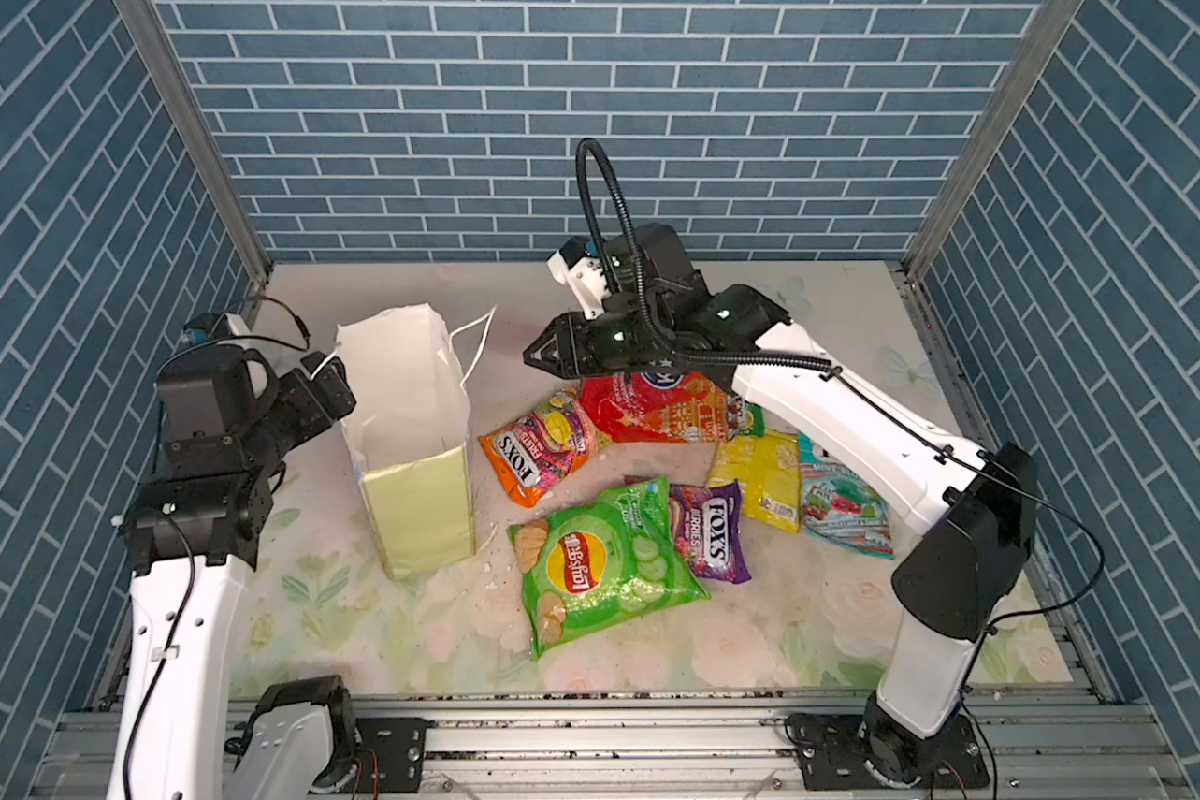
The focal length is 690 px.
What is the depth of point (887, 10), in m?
0.921
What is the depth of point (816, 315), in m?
1.176
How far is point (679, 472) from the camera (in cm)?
97.5
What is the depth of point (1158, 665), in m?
0.775
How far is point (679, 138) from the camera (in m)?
1.078
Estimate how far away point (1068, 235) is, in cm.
89.9
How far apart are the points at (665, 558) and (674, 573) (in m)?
0.020
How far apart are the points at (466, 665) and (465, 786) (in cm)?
11.9
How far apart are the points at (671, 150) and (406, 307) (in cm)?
51.0
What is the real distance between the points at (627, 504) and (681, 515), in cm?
8.3
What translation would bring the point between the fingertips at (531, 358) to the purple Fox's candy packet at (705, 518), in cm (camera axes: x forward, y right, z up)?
10.7, 21.8, -21.0
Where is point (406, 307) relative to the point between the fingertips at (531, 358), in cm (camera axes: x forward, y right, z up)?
4.9, -15.2, 5.9
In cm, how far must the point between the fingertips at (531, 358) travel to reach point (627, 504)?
23.6
